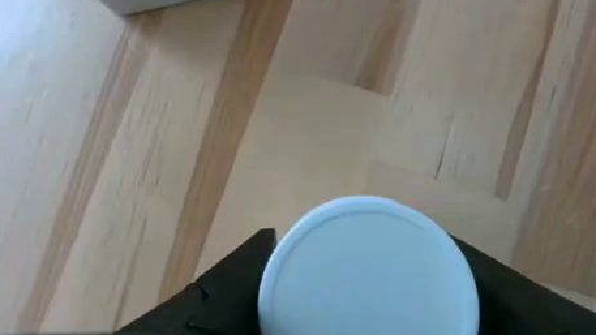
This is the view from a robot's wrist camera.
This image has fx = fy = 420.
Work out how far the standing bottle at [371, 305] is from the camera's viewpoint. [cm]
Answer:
Maybe 7 centimetres.
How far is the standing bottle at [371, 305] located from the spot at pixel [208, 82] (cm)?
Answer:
11 centimetres
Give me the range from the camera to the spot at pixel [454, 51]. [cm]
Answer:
Estimated at 14 centimetres.
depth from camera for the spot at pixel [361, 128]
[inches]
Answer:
5 inches, roughly.
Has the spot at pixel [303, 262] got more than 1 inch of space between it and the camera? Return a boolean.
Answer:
true
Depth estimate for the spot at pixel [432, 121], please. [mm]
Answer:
The depth is 136 millimetres.
